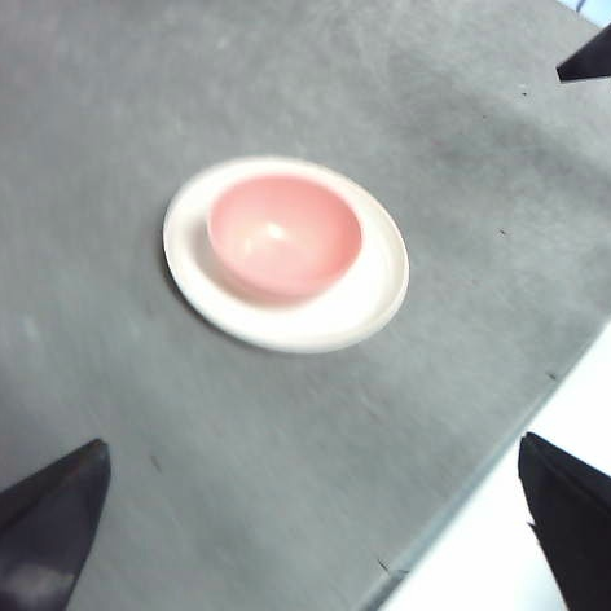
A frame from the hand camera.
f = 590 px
Any idea how wide the plate at 378,286 is? Give it in cm. Maybe 20.6 cm.
Distance of the bowl at 284,233 from the lens? Give it in cm. Approximately 50.7 cm.
From where this photo was taken, how far away is the plate at 378,286? Give it in cm. Depth: 50.5 cm.
